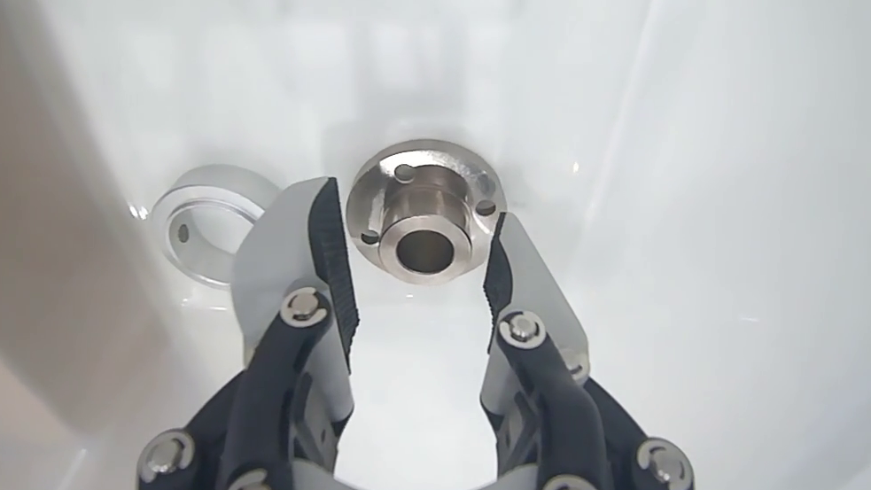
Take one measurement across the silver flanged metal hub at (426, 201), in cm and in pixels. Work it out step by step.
Actual size: about 4.6 cm
Endpoints: (398, 278), (449, 142)
Apparent size = sqrt((449 - 398)^2 + (278 - 142)^2) = 145 px
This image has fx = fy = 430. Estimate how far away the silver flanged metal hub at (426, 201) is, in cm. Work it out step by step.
Distance = focal length * actual size / apparent size = 430 * 4.6 / 145 = 13.6 cm
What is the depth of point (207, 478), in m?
0.07
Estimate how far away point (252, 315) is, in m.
0.09
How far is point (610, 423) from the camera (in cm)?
7.8
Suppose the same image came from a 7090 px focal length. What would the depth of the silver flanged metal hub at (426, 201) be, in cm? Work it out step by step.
Distance = focal length * actual size / apparent size = 7090 * 4.6 / 145 = 224.9 cm
